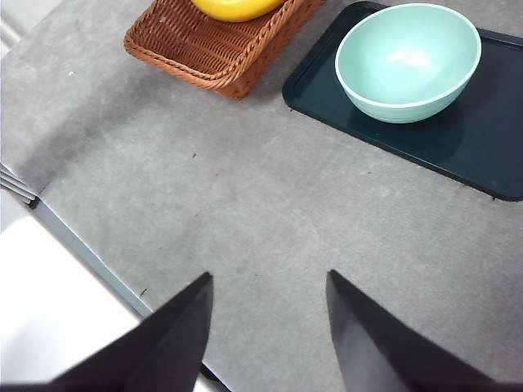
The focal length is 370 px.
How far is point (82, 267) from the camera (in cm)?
40.4
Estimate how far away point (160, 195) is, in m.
0.414
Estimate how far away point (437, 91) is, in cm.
35.5
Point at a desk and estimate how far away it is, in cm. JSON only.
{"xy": [245, 220], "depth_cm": 36.7}
